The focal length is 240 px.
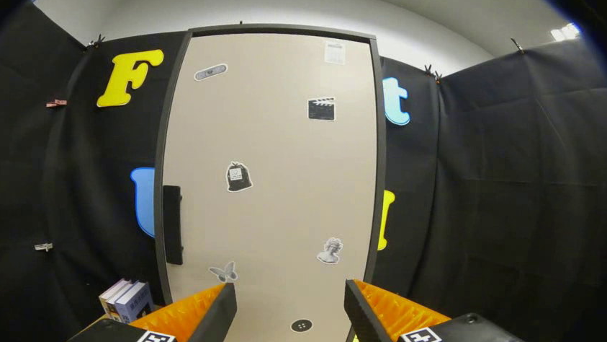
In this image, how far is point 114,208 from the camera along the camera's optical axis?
0.677m

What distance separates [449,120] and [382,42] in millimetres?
588

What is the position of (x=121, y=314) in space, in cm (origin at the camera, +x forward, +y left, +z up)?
(35.3, 46.4, -41.4)

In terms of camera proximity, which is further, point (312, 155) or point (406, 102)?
point (406, 102)

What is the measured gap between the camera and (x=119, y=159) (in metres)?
0.713

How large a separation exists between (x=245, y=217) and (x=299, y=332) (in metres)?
0.300

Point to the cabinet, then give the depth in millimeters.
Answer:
[271, 197], 366 millimeters

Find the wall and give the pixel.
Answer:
(516, 204)

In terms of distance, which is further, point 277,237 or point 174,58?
point 174,58

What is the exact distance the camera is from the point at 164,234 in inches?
13.84

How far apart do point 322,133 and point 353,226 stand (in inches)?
7.10

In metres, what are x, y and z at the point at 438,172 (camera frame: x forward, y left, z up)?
(1.029, -0.662, -0.001)

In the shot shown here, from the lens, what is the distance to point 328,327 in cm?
37.4

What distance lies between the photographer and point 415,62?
1.077 metres

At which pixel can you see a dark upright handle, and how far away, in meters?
(173,225), 0.352 meters

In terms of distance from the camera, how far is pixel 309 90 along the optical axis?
379mm

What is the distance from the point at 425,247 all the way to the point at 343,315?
82.0 cm

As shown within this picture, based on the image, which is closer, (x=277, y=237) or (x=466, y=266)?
(x=277, y=237)

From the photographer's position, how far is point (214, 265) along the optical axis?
0.358m

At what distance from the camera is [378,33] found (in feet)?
3.478
